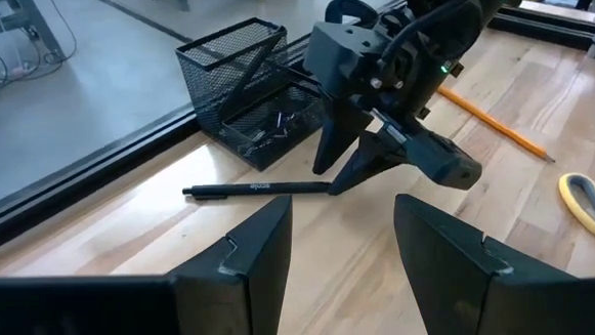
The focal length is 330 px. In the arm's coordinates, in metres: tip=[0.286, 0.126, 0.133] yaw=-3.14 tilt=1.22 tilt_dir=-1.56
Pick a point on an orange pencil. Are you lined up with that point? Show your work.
Orange pencil: at (537, 150)
Where the gripper would land if it went straight down: below the picture
Gap right in the picture ≈ 0.208 m
Gap up in the picture ≈ 0.189 m
Picture right, in the arm's axes = (cos(yaw), sin(yaw)) = (cos(-3.14), sin(-3.14)) = (-1.000, -0.002)
Picture up, in the arm's axes = (-sin(yaw), cos(yaw)) = (0.002, -1.000)
Move = gap right · picture right + gap up · picture up = 0.208 · (-1.000, -0.002) + 0.189 · (0.002, -1.000) = (-0.208, -0.189) m
Target = tip + move = (0.286, 0.126) + (-0.208, -0.189) = (0.078, -0.063) m
Length of the move = √((-0.208)² + (-0.189)²) = 0.281 m
Lined up (within 0.02 m)? 0.281 ≥ 0.02, so no
